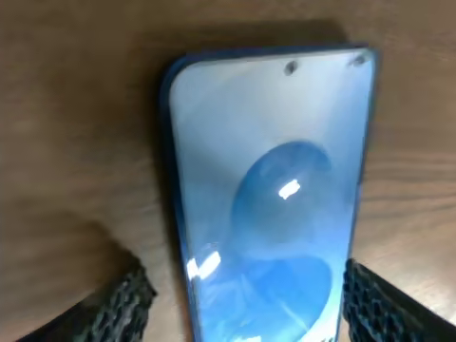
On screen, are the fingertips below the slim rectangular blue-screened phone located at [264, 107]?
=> Yes.
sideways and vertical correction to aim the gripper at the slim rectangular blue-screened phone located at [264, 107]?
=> Adjust 0.6 cm to the right and 5.0 cm up.
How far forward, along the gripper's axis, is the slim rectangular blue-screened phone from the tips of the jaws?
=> Approx. 1.5 cm.
